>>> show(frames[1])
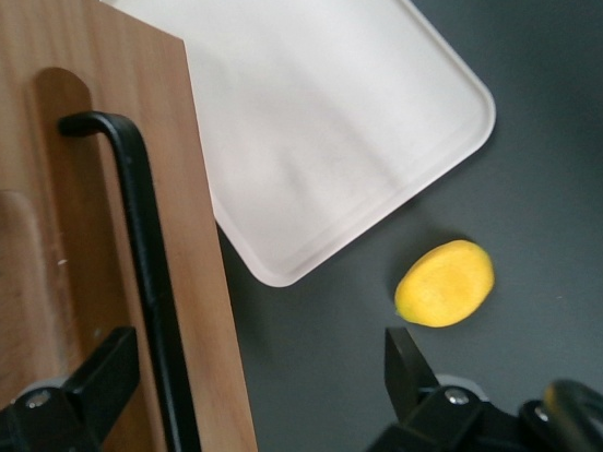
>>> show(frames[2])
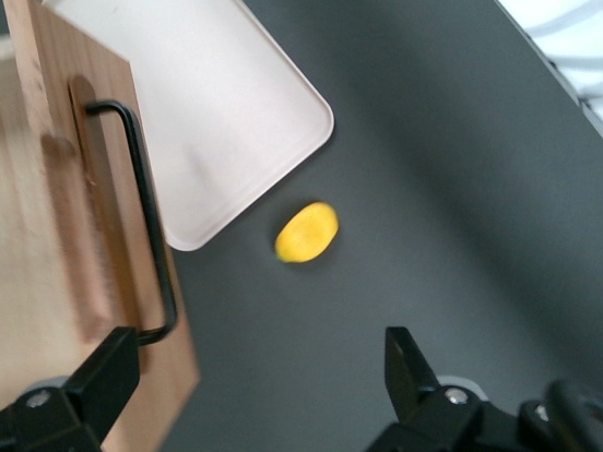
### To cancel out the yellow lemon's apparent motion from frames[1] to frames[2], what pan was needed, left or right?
left

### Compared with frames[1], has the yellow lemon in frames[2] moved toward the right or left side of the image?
left

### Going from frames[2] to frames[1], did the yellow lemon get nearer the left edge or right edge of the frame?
right edge

